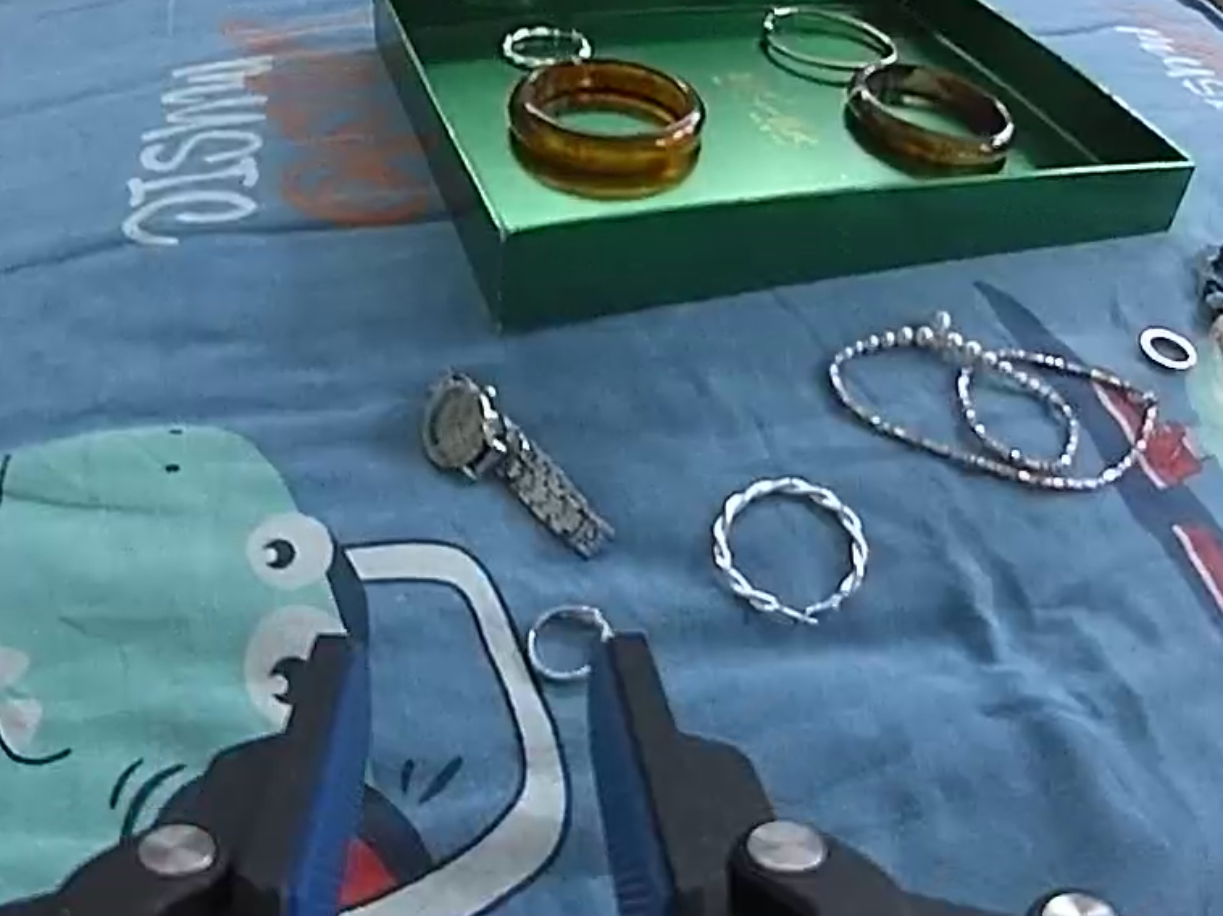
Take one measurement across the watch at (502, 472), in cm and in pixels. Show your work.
Actual span ≈ 5.7 cm
Opposite edges: (432, 390), (569, 549)
Span in pixels = √((569 − 432)² + (549 − 390)²) = 210 px
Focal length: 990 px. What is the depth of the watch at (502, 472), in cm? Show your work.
Distance from the camera = focal length × actual span / span in pixels = 990 × 5.7 / 210 = 26.9 cm
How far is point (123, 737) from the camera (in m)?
0.208
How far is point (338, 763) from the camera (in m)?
0.099
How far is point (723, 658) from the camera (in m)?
0.223
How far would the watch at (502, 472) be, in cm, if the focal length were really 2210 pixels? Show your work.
Distance from the camera = focal length × actual span / span in pixels = 2210 × 5.7 / 210 = 60.0 cm
